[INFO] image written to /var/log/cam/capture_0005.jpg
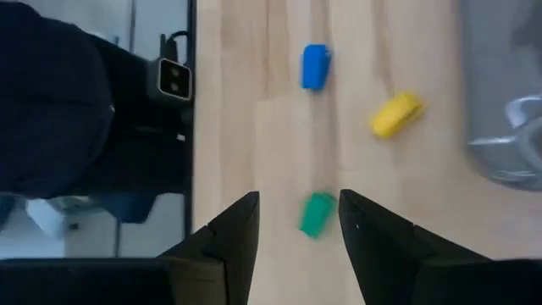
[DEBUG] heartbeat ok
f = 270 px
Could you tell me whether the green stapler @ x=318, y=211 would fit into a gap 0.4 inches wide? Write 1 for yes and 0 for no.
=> 0
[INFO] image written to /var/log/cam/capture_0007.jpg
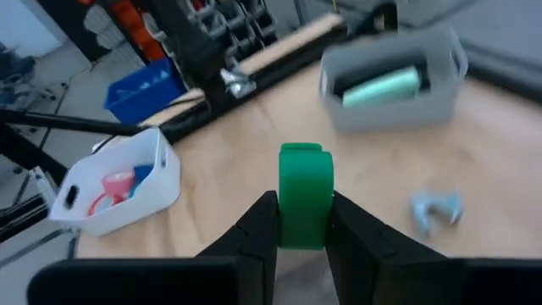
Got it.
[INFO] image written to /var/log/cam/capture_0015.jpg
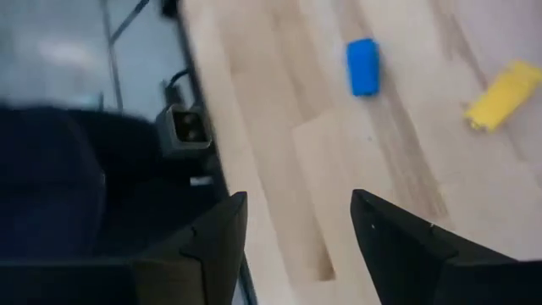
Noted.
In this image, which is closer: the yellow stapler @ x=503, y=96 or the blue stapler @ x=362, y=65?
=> yellow stapler
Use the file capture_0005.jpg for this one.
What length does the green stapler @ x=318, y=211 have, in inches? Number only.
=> 1.5
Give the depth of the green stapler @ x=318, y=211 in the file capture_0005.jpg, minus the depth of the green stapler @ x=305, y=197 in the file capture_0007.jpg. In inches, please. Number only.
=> 5.3
